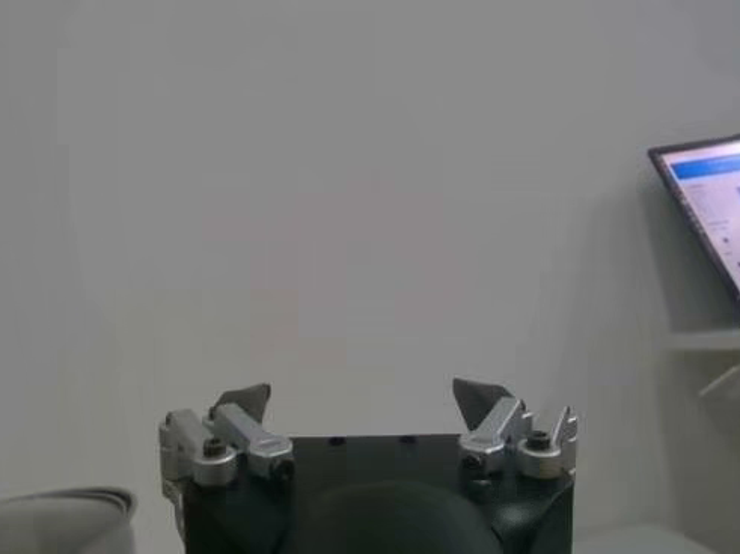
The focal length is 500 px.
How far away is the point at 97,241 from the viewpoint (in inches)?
24.12

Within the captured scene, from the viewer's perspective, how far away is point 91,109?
62.6cm

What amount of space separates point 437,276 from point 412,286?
0.119 feet

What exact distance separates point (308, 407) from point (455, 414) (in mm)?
187

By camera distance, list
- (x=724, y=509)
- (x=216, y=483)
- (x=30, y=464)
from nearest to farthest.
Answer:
(x=216, y=483) → (x=30, y=464) → (x=724, y=509)

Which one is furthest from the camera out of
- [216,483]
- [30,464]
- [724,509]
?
[724,509]

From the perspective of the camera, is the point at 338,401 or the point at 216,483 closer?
the point at 216,483

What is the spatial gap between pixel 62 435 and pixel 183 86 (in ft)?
1.523

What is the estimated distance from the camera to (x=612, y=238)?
678mm

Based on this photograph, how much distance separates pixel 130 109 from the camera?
63.1cm

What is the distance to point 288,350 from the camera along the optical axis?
0.624 m

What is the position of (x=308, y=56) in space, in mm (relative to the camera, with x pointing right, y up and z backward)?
(-83, 293, -660)

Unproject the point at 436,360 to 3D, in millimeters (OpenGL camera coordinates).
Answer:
(84, -107, -635)

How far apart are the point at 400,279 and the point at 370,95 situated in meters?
0.248

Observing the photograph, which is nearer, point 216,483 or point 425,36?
point 216,483

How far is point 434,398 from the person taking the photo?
629mm

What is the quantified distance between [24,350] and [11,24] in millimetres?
424

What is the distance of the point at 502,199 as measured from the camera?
66.8 cm

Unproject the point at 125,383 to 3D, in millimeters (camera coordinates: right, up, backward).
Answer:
(-302, -131, -597)

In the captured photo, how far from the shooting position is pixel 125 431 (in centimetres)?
59.0

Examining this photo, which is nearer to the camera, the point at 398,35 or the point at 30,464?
the point at 30,464

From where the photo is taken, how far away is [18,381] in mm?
582

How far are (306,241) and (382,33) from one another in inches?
11.89
